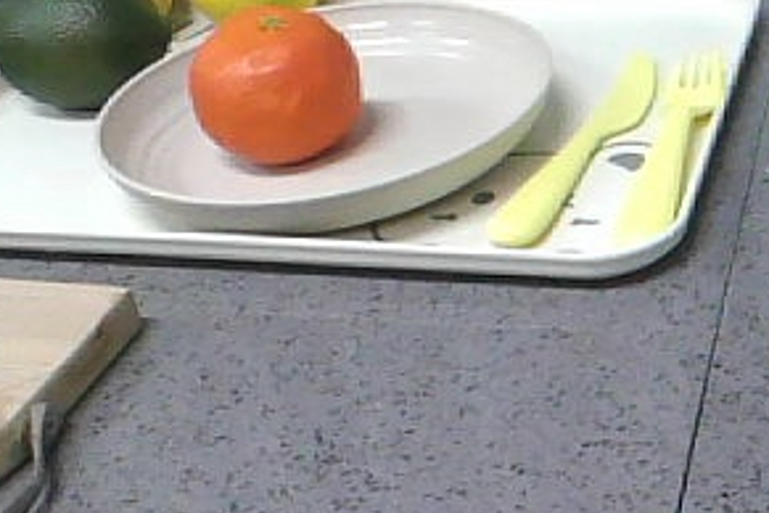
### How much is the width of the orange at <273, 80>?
about 2.8 in

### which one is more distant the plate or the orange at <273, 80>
the plate

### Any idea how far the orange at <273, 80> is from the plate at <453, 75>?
about 4.4 in

